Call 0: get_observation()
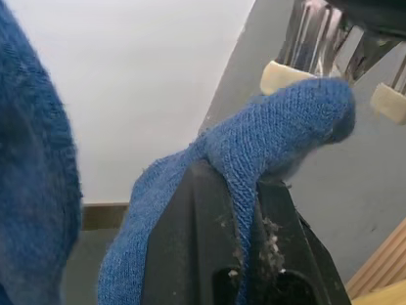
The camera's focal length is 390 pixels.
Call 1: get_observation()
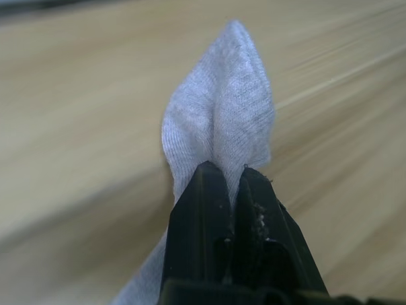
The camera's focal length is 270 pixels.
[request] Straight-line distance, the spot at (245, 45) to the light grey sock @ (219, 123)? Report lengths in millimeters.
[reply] 35
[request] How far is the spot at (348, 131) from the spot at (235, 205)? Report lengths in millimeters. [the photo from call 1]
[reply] 138
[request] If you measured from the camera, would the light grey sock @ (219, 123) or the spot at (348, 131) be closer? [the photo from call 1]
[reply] light grey sock @ (219, 123)
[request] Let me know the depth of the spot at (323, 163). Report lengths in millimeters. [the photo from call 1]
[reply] 165
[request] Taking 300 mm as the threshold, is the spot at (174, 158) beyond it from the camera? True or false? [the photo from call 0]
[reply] false
